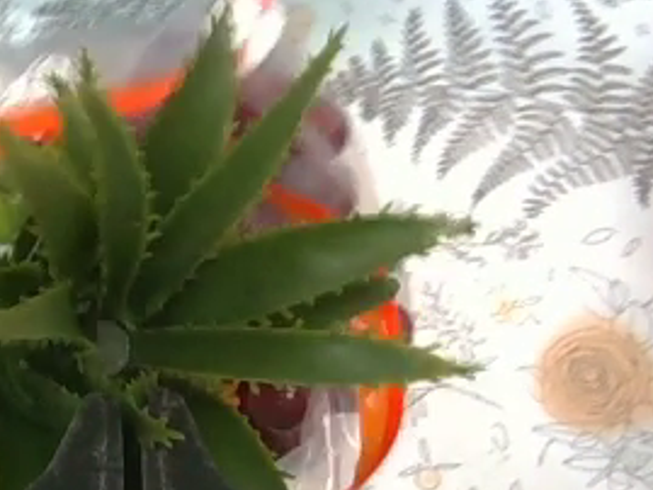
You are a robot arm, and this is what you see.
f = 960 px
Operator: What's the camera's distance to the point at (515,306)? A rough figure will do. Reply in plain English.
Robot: The estimated depth of the point at (515,306) from the camera is 41 centimetres.
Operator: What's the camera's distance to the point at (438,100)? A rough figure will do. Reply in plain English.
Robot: The estimated depth of the point at (438,100) from the camera is 43 centimetres.
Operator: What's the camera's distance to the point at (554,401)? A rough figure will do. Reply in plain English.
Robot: The estimated depth of the point at (554,401) from the camera is 40 centimetres.
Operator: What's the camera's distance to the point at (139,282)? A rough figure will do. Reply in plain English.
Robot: The estimated depth of the point at (139,282) from the camera is 14 centimetres.
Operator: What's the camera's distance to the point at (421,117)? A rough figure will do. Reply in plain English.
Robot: The estimated depth of the point at (421,117) from the camera is 42 centimetres.
